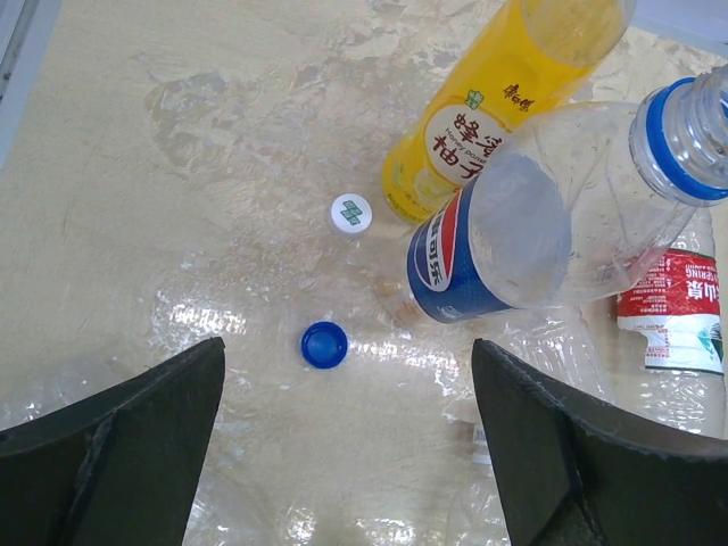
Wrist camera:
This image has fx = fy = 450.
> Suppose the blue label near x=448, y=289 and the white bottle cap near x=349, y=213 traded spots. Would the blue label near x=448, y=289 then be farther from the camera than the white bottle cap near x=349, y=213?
yes
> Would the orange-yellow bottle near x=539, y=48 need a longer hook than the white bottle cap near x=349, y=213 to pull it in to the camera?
no
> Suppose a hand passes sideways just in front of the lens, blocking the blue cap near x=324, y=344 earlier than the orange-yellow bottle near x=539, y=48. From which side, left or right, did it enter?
left
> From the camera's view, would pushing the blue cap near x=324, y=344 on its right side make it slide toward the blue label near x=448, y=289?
no
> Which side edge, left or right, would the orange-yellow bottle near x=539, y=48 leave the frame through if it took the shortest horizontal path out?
right
